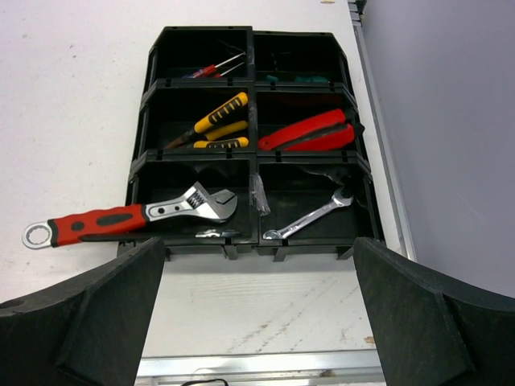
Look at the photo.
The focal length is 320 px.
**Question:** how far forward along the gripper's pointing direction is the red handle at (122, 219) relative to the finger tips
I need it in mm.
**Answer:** about 151 mm

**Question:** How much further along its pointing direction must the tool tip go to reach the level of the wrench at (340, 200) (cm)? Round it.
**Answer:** about 22 cm

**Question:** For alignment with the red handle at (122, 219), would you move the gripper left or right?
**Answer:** left

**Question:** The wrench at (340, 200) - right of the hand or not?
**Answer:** yes

